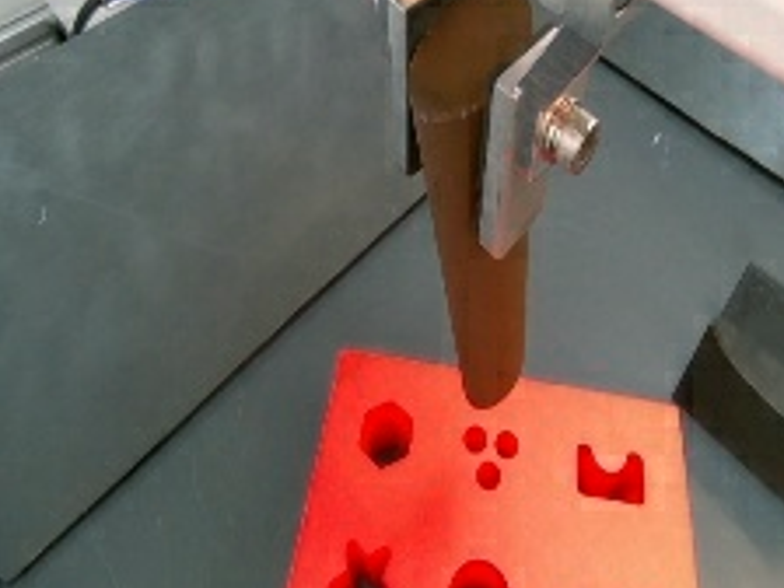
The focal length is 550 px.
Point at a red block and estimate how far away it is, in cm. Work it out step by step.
Pixel: (547, 526)
Edge pixels: (299, 542), (691, 542)
Size in the image = 691 - 299 = 392 px
Actual size ≈ 22.8 cm
Depth = focal length * actual size / size in the image = 550 * 22.8 / 392 = 32.0 cm
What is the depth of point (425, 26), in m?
0.131
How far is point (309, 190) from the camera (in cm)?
45.1
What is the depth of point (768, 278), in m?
0.428
